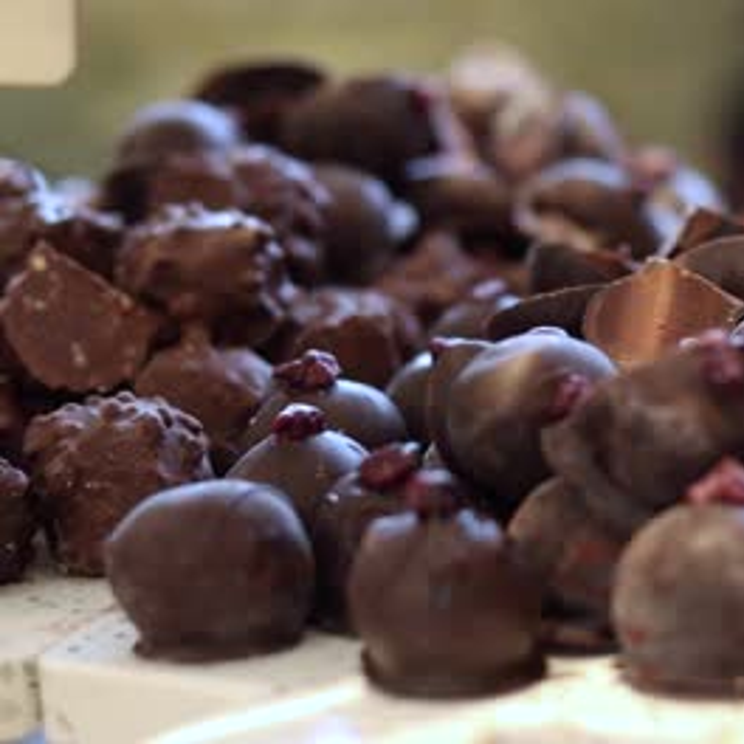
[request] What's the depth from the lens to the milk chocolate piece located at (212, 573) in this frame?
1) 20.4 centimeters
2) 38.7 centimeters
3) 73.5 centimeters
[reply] 2
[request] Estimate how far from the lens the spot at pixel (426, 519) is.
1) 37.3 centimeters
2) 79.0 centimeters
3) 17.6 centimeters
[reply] 1
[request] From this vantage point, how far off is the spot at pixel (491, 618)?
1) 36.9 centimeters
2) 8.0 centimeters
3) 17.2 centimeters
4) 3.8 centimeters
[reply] 1
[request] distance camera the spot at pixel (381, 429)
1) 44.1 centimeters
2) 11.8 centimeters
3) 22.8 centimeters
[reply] 1
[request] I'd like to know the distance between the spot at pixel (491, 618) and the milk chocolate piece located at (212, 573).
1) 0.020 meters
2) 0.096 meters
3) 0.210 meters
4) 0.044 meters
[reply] 4
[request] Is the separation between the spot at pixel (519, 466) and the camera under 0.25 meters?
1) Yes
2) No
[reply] 2
